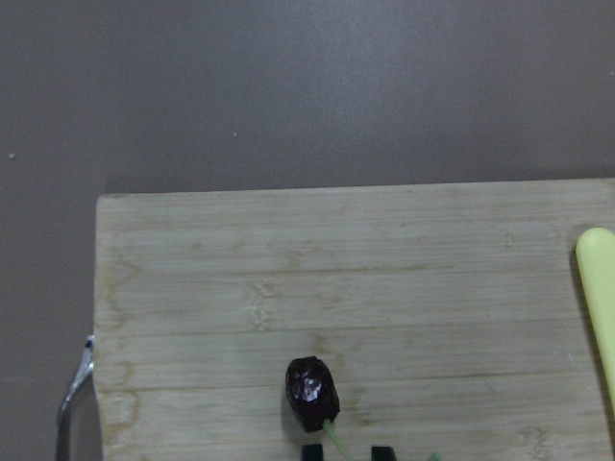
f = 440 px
point (262, 362) camera depth: 0.23 metres
point (311, 166) z distance from camera: 0.26 metres
est. distance point (262, 362) to point (64, 349): 0.11 metres
point (64, 349) depth value: 0.24 metres
point (184, 41) distance from viewpoint: 0.27 metres
